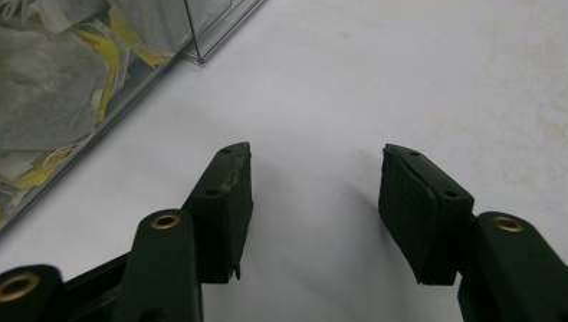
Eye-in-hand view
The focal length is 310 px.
Operator: Work out how far the spot at column 416, row 76 is from the camera's viewpoint.
Robot: approximately 0.144 metres
Operator: What's the depth of the spot at column 19, row 193 in this frame?
Robot: approximately 0.099 metres
Operator: The spot at column 508, row 84 or the spot at column 99, row 23, which one's closer?
Robot: the spot at column 99, row 23
